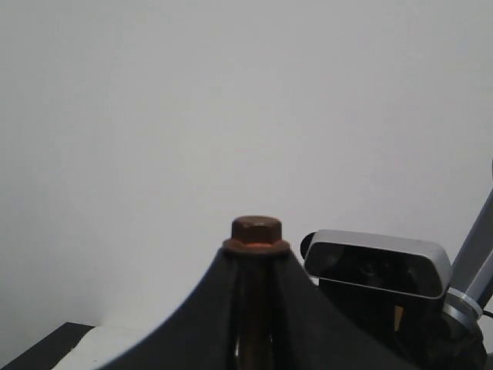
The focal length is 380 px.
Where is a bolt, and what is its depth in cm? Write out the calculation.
Position in the image: (256, 232)
Edge pixels: (232, 229), (281, 229)
Size in the image = 281 - 232 = 49 px
True size ≈ 1.4 cm
Depth = focal length · true size / size in the image = 380 · 1.4 / 49 = 10.9 cm
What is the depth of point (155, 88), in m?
0.665
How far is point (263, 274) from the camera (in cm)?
10.3
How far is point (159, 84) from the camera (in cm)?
66.2
